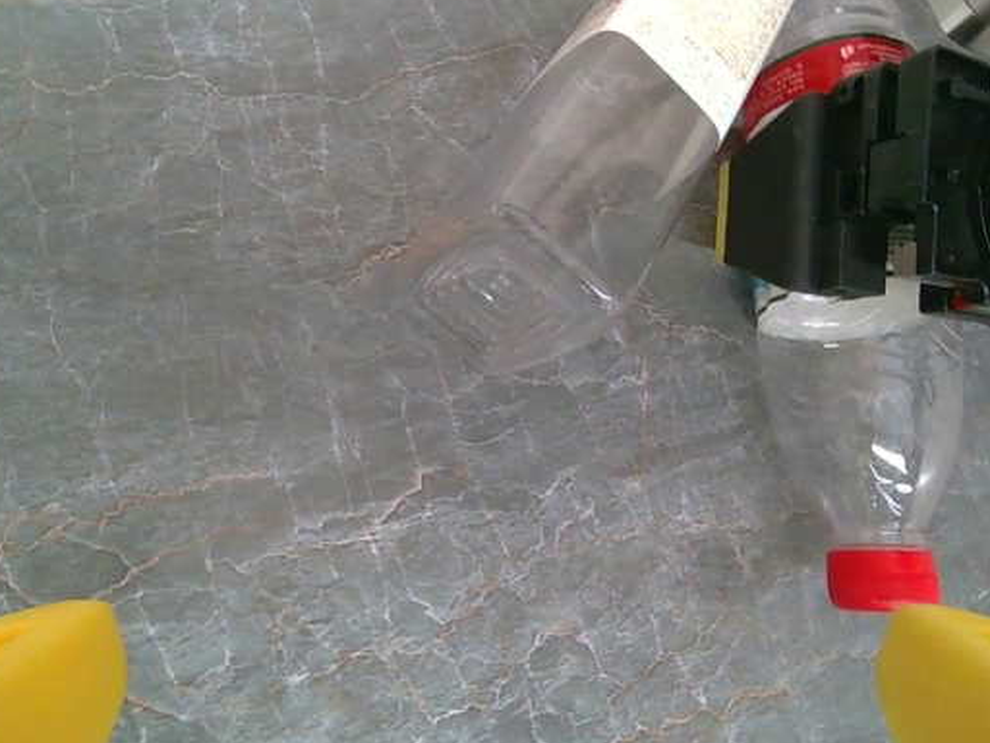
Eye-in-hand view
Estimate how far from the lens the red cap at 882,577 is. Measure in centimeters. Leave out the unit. 23.0
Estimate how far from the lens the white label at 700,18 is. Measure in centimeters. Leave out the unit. 21.0
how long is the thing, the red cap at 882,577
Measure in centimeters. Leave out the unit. 3.3
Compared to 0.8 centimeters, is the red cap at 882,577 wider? yep
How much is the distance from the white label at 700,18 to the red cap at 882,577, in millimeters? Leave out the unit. 174
